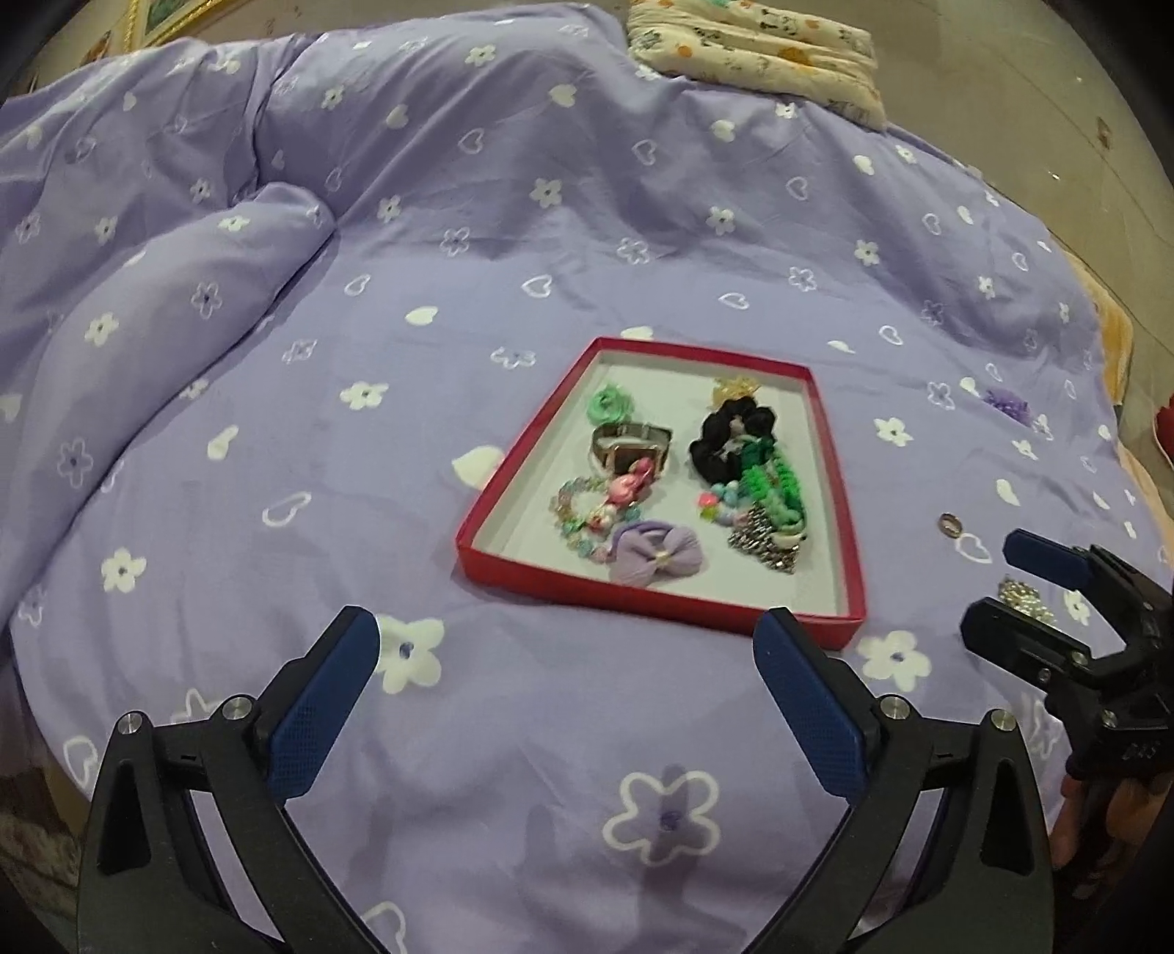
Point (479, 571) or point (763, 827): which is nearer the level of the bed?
Point (479, 571).
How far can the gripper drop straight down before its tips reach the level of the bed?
Approx. 7.9 cm.
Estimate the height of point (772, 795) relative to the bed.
Approx. 2.2 cm.
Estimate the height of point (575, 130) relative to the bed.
Approx. 22.1 cm.
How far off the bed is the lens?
Approx. 19.3 cm.
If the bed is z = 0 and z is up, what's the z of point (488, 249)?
Approx. 5.4 cm.
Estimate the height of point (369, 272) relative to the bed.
Approx. 4.0 cm.
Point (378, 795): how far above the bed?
Approx. 0.0 cm.
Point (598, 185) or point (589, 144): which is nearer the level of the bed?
Point (598, 185).
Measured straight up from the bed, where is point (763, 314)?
Approx. 2.0 cm.
